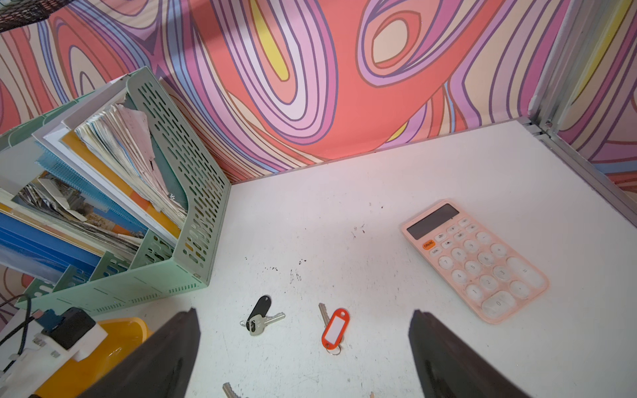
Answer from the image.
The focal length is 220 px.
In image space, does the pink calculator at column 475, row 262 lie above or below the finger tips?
above
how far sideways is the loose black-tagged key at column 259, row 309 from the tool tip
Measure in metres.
0.075 m left
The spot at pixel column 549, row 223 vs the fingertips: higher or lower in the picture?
higher
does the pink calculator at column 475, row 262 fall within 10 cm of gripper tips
nope
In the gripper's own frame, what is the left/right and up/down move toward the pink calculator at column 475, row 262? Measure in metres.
0.207 m right, 0.103 m down
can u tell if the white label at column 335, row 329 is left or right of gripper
right
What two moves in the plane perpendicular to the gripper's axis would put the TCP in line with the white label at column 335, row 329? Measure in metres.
0.035 m right, 0.181 m down
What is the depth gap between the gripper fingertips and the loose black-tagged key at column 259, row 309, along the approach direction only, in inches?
roughly 6.6 in
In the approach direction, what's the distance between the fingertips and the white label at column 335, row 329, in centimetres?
roughly 12.5 cm
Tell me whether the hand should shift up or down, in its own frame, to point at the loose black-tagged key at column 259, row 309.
down
